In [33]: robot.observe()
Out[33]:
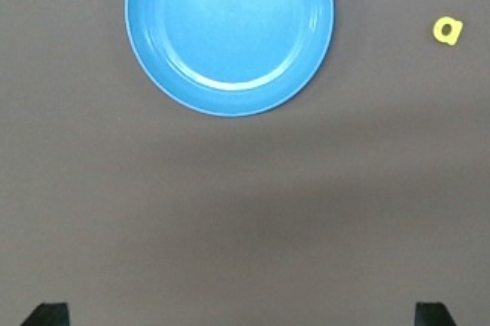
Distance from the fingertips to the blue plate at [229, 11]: 42.7cm.
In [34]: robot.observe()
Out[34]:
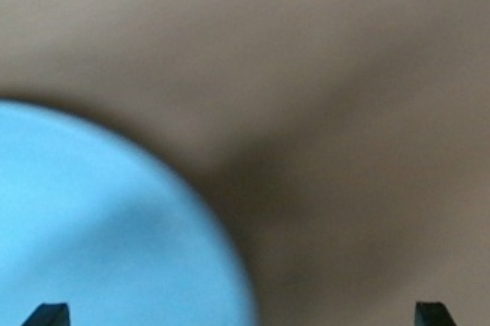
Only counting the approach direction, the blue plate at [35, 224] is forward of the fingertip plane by 6.2cm.
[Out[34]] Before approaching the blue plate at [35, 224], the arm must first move 8.5cm left and 0.6cm up.
